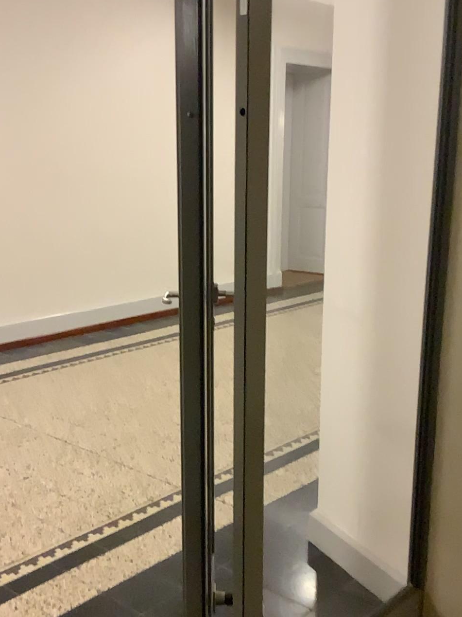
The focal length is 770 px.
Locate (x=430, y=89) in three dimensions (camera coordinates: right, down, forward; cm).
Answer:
(57, -62, 223)

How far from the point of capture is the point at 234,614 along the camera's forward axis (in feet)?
6.05

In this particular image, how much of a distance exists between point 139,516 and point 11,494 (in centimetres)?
62

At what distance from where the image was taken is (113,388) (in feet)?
15.9

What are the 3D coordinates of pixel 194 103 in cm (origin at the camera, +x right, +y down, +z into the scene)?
(-8, -43, 163)

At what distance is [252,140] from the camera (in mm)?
1743

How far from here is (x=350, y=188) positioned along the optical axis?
2666 mm

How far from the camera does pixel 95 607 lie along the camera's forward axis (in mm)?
2529

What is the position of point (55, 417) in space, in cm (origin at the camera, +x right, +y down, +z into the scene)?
(-99, 62, 435)

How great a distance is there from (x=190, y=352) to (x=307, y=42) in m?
2.62

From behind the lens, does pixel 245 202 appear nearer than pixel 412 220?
Yes

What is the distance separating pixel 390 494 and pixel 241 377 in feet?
3.49

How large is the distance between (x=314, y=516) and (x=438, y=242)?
1191 millimetres

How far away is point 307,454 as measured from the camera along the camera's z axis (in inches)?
73.5

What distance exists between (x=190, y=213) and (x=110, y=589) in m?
1.56

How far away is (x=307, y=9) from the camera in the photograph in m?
3.85

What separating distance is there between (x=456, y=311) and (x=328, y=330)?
56 cm

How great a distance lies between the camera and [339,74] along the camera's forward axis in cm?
263

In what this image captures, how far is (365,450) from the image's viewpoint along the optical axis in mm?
2650
